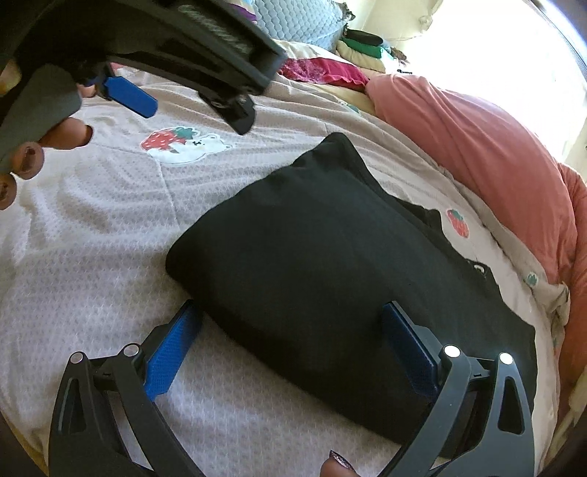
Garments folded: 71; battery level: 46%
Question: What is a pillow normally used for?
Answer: Resting your head on

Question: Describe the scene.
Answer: A folded dark garment lies on a bed with a pale printed sheet, and other fabrics and pillows sit behind it. Black gripper parts with blue pieces reach in from the edges. Some fingertips are visible at the left and bottom.

Question: How much distance separates the camera from the black garment at pixel (341,286)? Roughly is fine.
Answer: About 114 mm.

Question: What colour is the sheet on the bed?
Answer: The sheet is a pale, off-white colour with small red and green prints.

Question: Tell me how far into the scene the point at (134,125) sits, measured from the camera. Roughly is fine.
Answer: About 201 mm.

Question: Looking at this photo, is the point at (201,352) or the point at (177,227) farther from where the picture was taken?
Answer: The point at (177,227).

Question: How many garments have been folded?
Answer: 71 garments have been folded.

